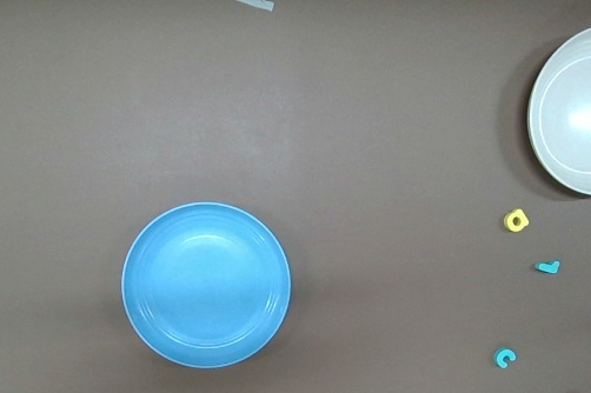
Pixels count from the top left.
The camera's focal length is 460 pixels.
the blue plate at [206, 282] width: 197 millimeters
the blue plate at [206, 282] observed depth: 554 millimeters
